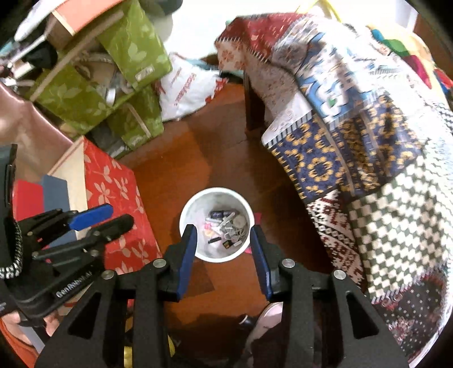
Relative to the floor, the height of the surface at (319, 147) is 0.383 m.
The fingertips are 0.480 m off the floor.
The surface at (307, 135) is 0.391 m above the floor.
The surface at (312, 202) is 0.323 m above the floor.
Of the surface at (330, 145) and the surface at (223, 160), the surface at (330, 145) is higher.
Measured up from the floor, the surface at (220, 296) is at 0.000 m.
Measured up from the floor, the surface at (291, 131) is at 0.389 m.
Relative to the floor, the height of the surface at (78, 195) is 0.331 m.
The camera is 0.613 m above the floor.
